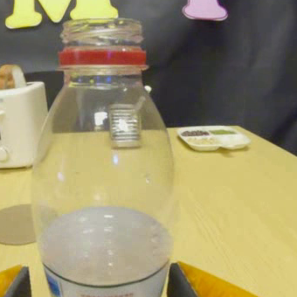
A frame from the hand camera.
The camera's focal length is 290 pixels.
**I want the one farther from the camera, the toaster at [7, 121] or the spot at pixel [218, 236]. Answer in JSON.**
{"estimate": "toaster at [7, 121]"}

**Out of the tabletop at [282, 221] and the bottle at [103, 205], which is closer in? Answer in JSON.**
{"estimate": "bottle"}

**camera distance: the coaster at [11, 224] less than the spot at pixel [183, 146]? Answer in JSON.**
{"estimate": true}

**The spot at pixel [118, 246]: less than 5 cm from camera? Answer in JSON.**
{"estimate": false}

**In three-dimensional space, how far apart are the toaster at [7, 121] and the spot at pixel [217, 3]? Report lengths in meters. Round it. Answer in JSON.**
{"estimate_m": 0.77}

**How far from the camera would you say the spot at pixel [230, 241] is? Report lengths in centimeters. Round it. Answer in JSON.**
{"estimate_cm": 29}

